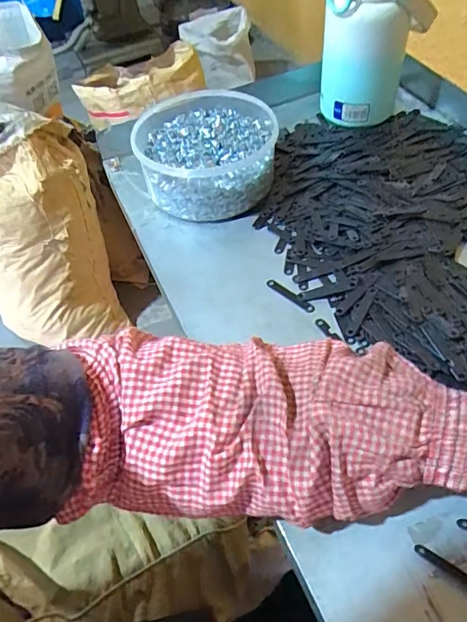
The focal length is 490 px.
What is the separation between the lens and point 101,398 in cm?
29.1

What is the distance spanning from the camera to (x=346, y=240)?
18.14 inches

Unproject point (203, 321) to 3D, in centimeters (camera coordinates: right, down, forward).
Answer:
(-2.7, 1.0, 44.0)

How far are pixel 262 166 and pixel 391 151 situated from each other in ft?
0.53

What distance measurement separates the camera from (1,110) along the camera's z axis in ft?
3.99

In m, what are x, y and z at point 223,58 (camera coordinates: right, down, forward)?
(-0.043, -1.117, 2.130)

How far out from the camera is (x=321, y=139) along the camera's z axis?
576 mm

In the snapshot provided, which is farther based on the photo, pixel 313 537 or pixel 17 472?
pixel 313 537

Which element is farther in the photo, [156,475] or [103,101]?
[103,101]

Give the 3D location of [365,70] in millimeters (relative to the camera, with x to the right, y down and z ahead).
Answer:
(148, -271, 544)

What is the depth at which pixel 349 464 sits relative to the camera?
0.888 ft

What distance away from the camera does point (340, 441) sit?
26.3 centimetres

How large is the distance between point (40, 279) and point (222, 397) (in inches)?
41.51

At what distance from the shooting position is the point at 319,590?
292 mm

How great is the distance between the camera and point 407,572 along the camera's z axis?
29.5 cm

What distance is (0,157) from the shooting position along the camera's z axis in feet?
3.49

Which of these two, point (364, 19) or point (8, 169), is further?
point (8, 169)

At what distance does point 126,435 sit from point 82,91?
115.0 centimetres

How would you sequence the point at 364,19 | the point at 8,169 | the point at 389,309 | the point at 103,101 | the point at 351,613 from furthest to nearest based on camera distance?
the point at 103,101
the point at 8,169
the point at 364,19
the point at 389,309
the point at 351,613

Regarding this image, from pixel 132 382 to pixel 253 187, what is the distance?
10.94 inches

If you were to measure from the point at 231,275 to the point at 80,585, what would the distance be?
320 millimetres

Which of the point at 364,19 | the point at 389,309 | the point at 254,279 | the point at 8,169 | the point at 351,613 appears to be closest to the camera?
the point at 351,613

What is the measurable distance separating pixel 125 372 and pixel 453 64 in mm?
1632
